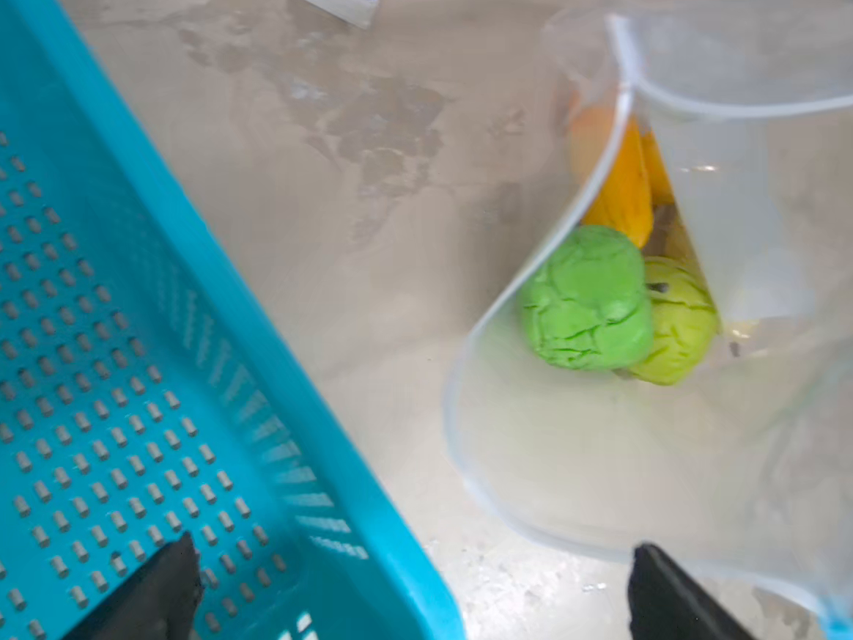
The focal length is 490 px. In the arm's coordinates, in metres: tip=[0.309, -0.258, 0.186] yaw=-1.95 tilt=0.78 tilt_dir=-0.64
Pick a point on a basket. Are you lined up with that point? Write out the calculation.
Basket: pixel (261, 339)
Where the gripper would land if lowered straight down: (354, 525)
Error right in the picture ≈ -0.032 m
Error up in the picture ≈ 0.054 m
Picture right, in the arm's axes = (cos(yaw), sin(yaw)) = (cos(-1.95), sin(-1.95)) = (-0.370, -0.929)
Picture up, in the arm's axes = (-sin(yaw), cos(yaw)) = (0.929, -0.370)
Move = error right × picture right + error up × picture up = -0.032 × (-0.370, -0.929) + 0.054 × (0.929, -0.370) = (0.062, 0.010) m
New position = tip + move = (0.309, -0.258) + (0.062, 0.010) = (0.371, -0.248) m
Distance to move = √(0.062² + 0.010²) = 0.063 m
Lined up (within 0.02 m)? 0.063 ≥ 0.02, so no
